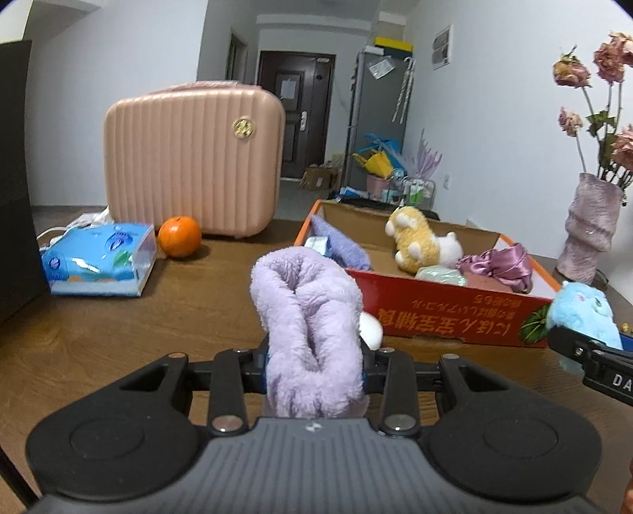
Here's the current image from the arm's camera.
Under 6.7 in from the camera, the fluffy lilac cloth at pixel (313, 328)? yes
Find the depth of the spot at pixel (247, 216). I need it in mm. about 433 mm
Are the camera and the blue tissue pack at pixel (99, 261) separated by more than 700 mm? no
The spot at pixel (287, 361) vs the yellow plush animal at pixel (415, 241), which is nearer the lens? the spot at pixel (287, 361)
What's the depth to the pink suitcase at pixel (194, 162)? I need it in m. about 0.394 m
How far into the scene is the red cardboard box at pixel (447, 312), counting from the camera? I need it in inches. about 10.4 in
